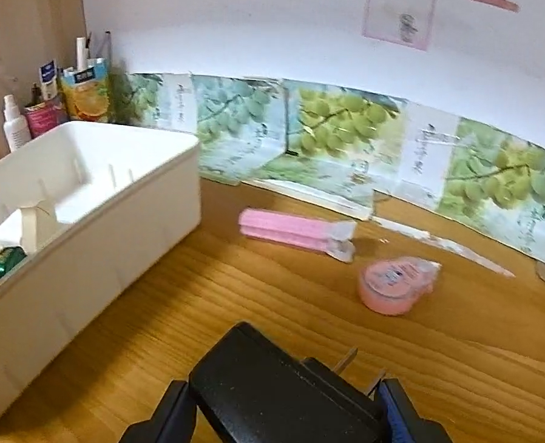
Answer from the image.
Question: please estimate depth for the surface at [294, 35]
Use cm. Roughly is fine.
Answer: 41 centimetres

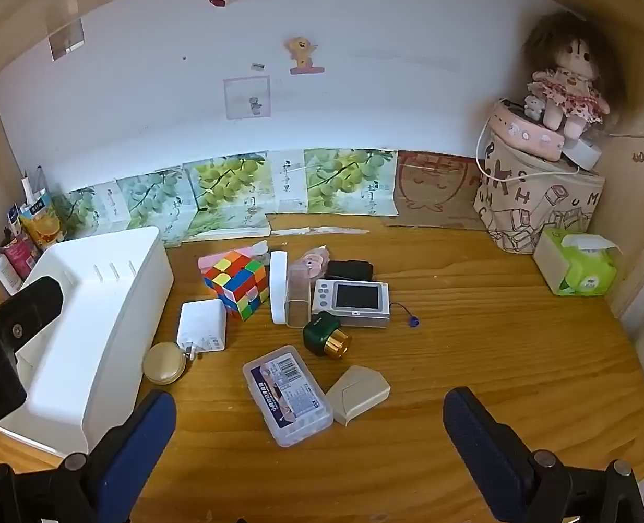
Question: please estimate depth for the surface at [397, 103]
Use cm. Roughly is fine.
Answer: 46 centimetres

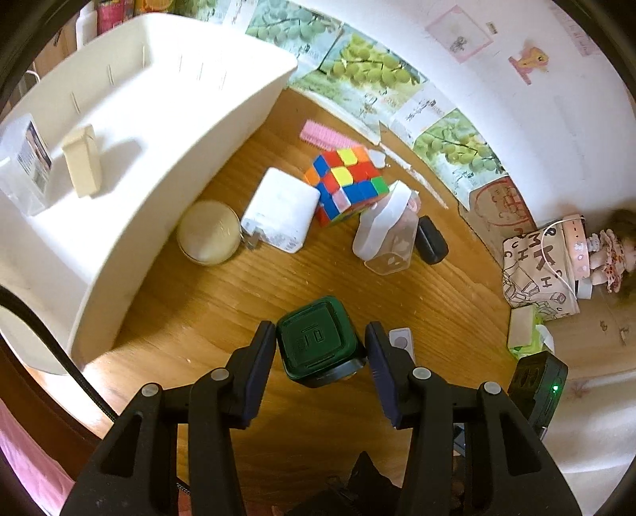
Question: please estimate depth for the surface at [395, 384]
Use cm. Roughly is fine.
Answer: 7 centimetres

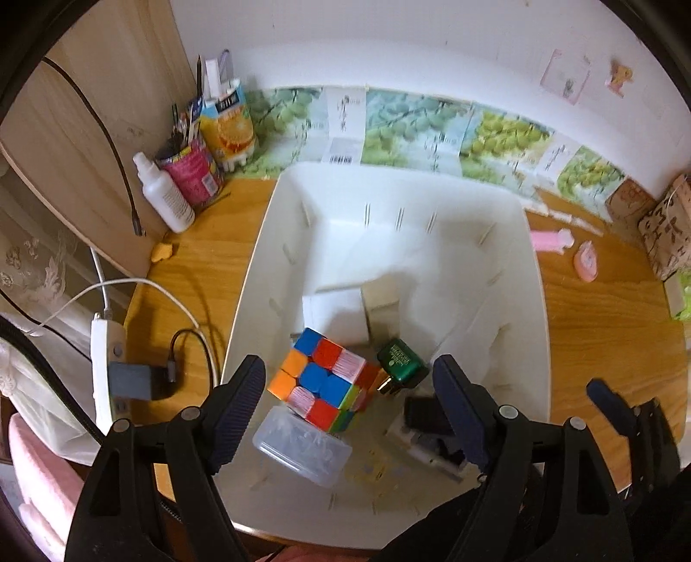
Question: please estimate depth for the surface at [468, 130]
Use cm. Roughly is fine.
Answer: 33 centimetres

